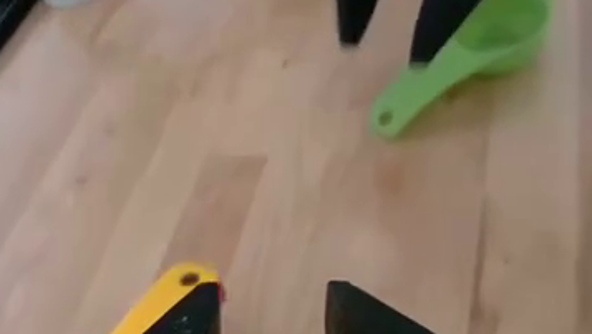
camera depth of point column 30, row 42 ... 566mm
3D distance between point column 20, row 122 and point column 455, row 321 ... 410mm
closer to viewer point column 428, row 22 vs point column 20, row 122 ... Point column 428, row 22
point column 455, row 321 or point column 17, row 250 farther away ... Point column 17, row 250
